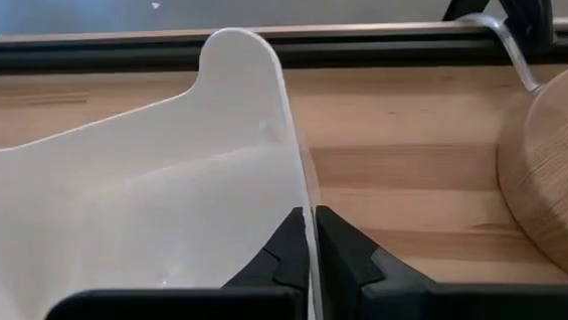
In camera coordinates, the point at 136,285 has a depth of 8.0 inches.
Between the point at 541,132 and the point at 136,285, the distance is 10.3 inches.
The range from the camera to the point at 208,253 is 7.9 inches.
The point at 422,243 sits 7.9 inches from the camera.
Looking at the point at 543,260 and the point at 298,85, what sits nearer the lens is the point at 543,260.
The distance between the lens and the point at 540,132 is 7.4 inches.
